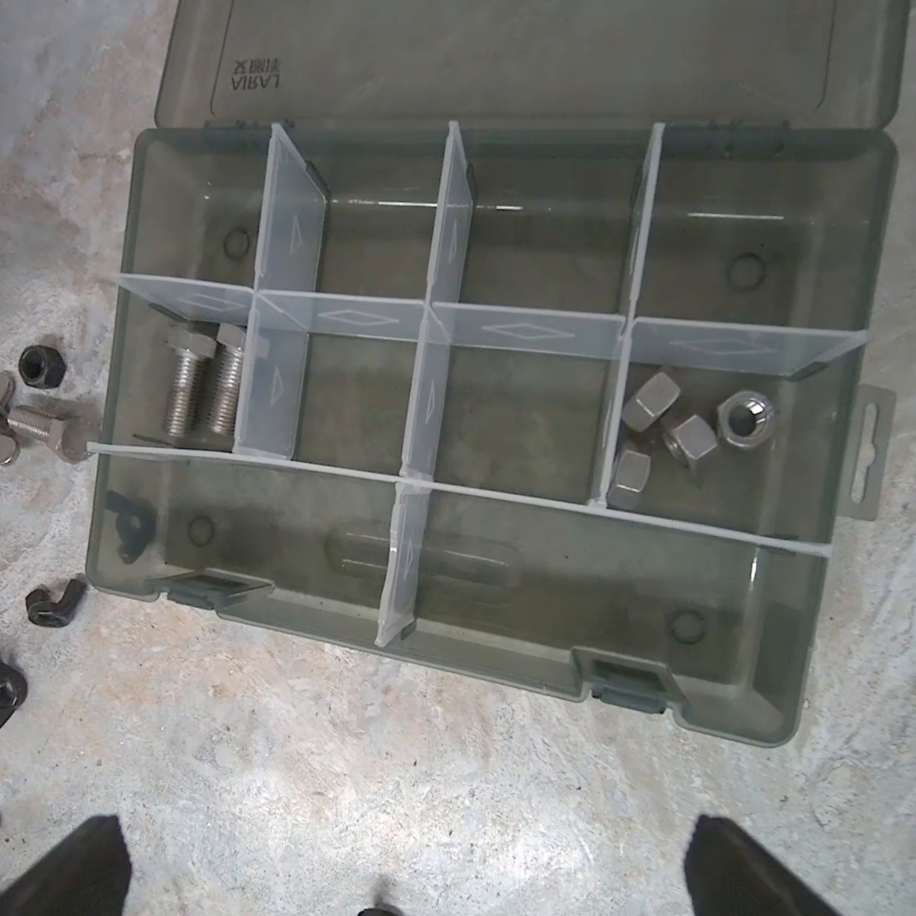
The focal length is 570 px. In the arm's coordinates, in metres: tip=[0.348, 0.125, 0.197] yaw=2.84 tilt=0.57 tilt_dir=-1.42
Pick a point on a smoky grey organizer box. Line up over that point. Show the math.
Smoky grey organizer box: at (502, 166)
Going straight down, the gripper lands at: (491, 672)
Error right in the picture ≈ 0.006 m
Error up in the picture ≈ 0.194 m
Picture right, in the arm's axes = (cos(yaw), sin(yaw)) = (cos(2.84), sin(2.84)) = (-0.955, 0.297)
Picture up, in the arm's axes = (-sin(yaw), cos(yaw)) = (-0.297, -0.955)
Move = error right * picture right + error up * picture up = 0.006 * (-0.955, 0.297) + 0.194 * (-0.297, -0.955) = (-0.063, -0.183) m
Target = tip + move = (0.348, 0.125) + (-0.063, -0.183) = (0.285, -0.058) m
Length of the move = sqrt((-0.063)^2 + (-0.183)^2) = 0.194 m
Lined up to begin with (within 0.02 m)? 0.194 >= 0.02, so no
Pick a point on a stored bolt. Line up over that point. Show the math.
Stored bolt: at (194, 347)
Going straight down, the gripper lands at: (491, 672)
Error right in the picture ≈ -0.144 m
Error up in the picture ≈ 0.136 m
Picture right, in the arm's axes = (cos(yaw), sin(yaw)) = (cos(2.84), sin(2.84)) = (-0.955, 0.297)
Picture up, in the arm's axes = (-sin(yaw), cos(yaw)) = (-0.297, -0.955)
Move = error right * picture right + error up * picture up = -0.144 * (-0.955, 0.297) + 0.136 * (-0.297, -0.955) = (0.097, -0.173) m
Target = tip + move = (0.348, 0.125) + (0.097, -0.173) = (0.445, -0.048) m
Length of the move = sqrt(0.097^2 + (-0.173)^2) = 0.198 m
Lined up to begin with (within 0.02 m)? 0.198 >= 0.02, so no
